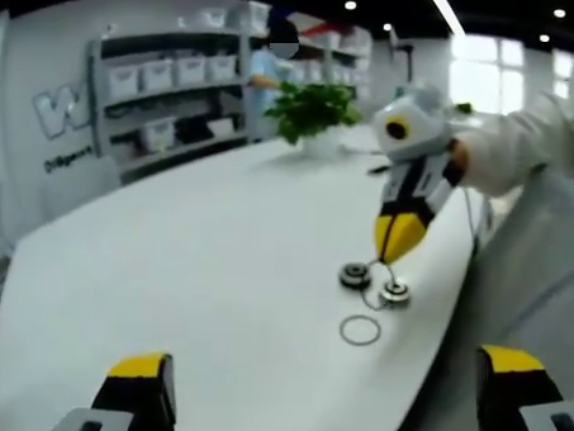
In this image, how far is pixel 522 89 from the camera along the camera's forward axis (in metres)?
2.98

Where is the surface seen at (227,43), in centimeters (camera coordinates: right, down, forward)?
(-68.9, -182.6, 241.8)

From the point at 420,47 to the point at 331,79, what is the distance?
257.8 centimetres

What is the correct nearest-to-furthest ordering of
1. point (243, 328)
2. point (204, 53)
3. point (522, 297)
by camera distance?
point (522, 297) < point (243, 328) < point (204, 53)

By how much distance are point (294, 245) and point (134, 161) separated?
201.4 cm

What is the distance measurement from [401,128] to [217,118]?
299.5 cm

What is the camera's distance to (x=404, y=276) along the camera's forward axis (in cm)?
33.6

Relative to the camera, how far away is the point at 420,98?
23.1cm

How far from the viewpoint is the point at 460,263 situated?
343mm

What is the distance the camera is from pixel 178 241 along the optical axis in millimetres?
502

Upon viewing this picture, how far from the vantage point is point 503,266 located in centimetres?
23.8

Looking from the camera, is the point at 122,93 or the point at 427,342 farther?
the point at 122,93

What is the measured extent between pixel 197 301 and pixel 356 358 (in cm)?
21.8

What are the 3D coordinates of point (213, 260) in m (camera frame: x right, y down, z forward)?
(-0.121, 0.072, 0.425)

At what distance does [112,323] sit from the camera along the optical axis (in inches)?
11.69

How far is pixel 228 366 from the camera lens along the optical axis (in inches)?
9.37

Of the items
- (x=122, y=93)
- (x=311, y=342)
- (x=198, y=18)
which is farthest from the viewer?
(x=198, y=18)

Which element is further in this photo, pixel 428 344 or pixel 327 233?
pixel 327 233

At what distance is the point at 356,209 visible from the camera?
1.798 ft

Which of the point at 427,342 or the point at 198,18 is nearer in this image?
the point at 427,342

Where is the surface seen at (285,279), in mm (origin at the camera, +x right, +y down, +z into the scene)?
(-3, 88, 364)

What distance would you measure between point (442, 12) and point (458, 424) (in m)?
4.72

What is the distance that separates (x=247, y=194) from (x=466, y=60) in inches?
207.82
